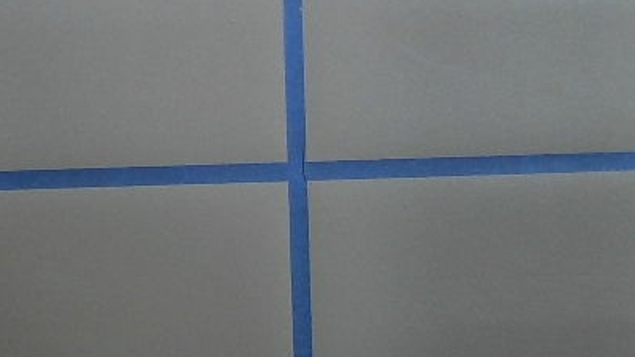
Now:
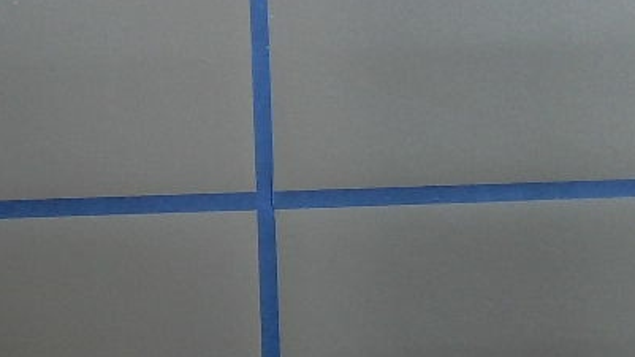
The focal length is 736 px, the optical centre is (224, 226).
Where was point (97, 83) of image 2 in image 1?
[119, 46]
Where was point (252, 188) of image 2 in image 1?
[283, 158]
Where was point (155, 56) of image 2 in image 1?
[181, 17]
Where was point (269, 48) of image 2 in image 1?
[302, 9]
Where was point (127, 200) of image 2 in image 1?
[151, 171]
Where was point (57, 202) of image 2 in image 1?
[78, 172]
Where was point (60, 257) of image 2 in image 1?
[81, 231]
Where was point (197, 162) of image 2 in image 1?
[225, 131]
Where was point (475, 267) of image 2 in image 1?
[517, 242]
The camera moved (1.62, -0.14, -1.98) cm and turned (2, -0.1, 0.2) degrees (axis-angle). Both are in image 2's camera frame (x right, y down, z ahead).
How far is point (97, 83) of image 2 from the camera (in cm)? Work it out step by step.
Match in image 1: (119, 46)
Lens distortion: small
Corrected for the turn = (119, 46) rotated by (-2, 0.1, -0.2) degrees = (121, 73)
Shift in x = 121 - 97 = 24 px
Pixels from centre = 121 - 224 = -103 px
Depth = (focal length * move right - pixels from centre * move ahead) / shift = (736 * 1.62 - (-103) * (-1.98)) / 24 = (1192.32 - 203.94) / 24 = 988.38 / 24 = 41.2 cm
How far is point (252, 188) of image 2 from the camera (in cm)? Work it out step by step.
Match in image 1: (283, 158)
Lens distortion: small
Corrected for the turn = (283, 158) rotated by (-2, 0.1, -0.2) degrees = (284, 184)
Shift in x = 284 - 252 = 32 px
Pixels from centre = 284 - 224 = 60 px
Depth = (focal length * move right - pixels from centre * move ahead) / shift = (736 * 1.62 - 60 * (-1.98)) / 32 = (1192.32 - (-118.8)) / 32 = 1311.12 / 32 = 41.0 cm
